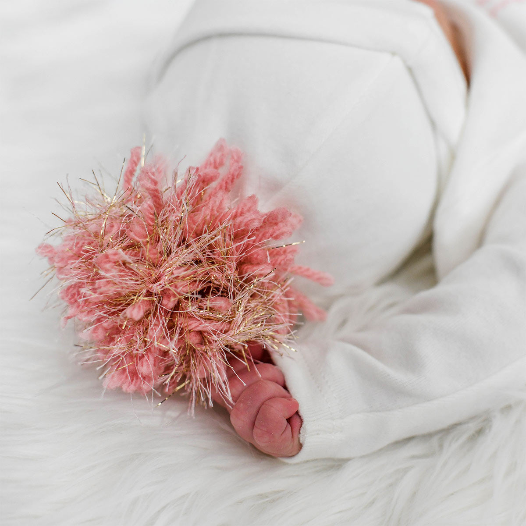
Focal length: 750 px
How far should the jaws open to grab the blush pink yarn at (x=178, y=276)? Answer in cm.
10.0 centimetres.
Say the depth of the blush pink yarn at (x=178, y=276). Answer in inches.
10.9 inches.
